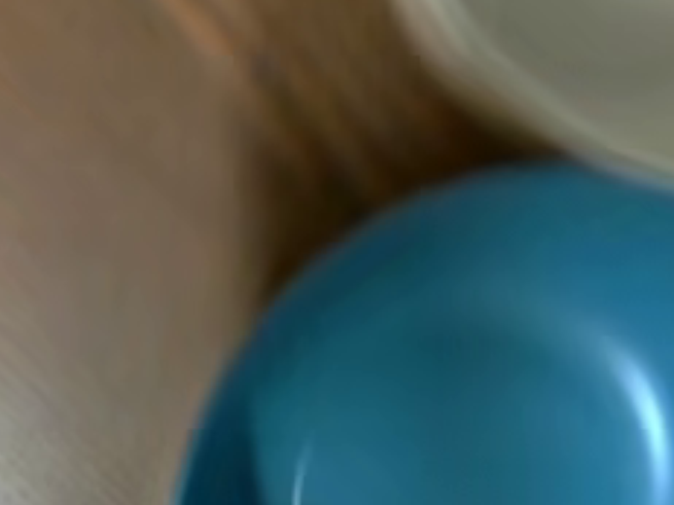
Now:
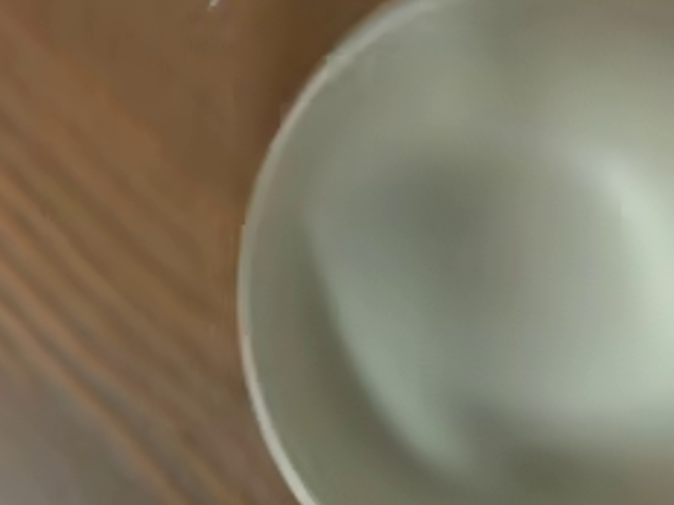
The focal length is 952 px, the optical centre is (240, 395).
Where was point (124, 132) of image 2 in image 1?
out of view
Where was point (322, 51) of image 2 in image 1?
out of view
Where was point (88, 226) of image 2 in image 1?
out of view
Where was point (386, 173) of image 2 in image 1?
out of view
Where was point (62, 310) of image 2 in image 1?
out of view
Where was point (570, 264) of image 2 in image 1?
out of view
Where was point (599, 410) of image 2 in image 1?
out of view
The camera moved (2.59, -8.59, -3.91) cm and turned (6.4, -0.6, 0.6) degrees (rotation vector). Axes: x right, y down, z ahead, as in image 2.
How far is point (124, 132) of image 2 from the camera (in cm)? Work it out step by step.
In image 1: out of view, so can't triangulate
Depth by eye ≈ 28.8 cm
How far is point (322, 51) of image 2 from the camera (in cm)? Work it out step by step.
In image 1: out of view, so can't triangulate
Depth by eye ≈ 29.4 cm
